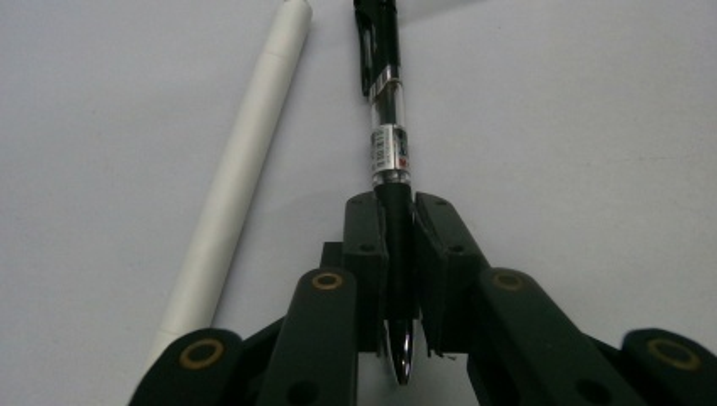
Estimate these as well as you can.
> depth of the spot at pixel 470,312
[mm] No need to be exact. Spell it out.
seventy-three millimetres
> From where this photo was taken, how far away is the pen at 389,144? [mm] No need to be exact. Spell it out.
ninety-seven millimetres
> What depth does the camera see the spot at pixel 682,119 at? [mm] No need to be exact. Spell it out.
one hundred twenty-nine millimetres
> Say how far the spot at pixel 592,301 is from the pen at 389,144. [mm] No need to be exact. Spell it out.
seventy-six millimetres
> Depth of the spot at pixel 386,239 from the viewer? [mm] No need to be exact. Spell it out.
ninety millimetres
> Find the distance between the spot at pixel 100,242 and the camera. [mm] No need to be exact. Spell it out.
one hundred twelve millimetres
